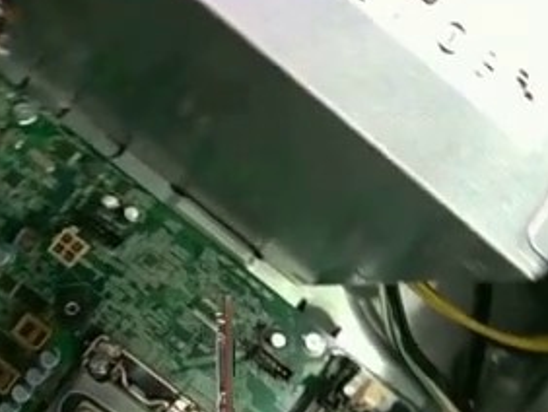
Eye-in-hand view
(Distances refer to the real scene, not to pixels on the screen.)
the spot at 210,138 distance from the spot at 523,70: 8.3 cm
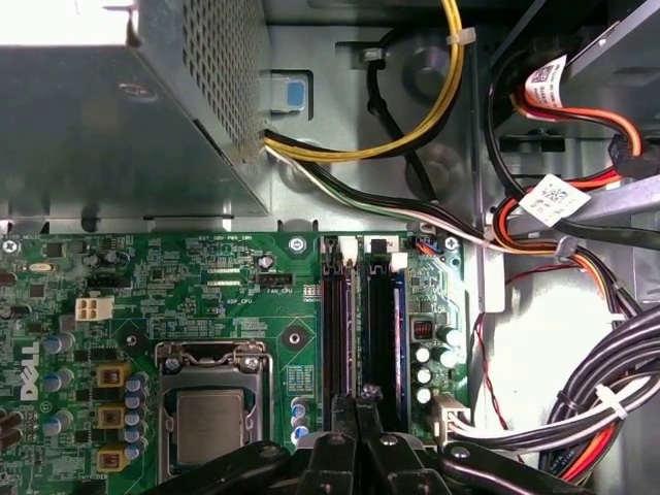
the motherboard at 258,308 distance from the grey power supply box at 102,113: 12.8 cm
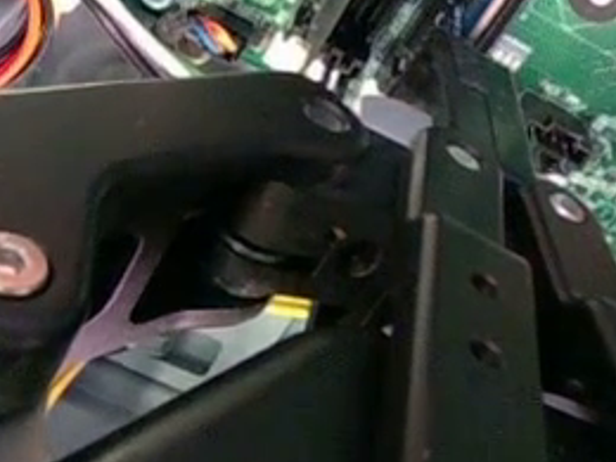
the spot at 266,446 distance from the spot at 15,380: 2.0 cm
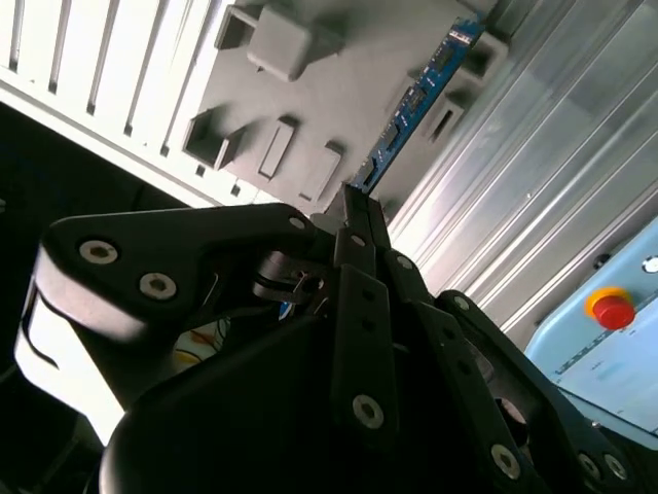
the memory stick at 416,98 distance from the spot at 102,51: 33.4 cm
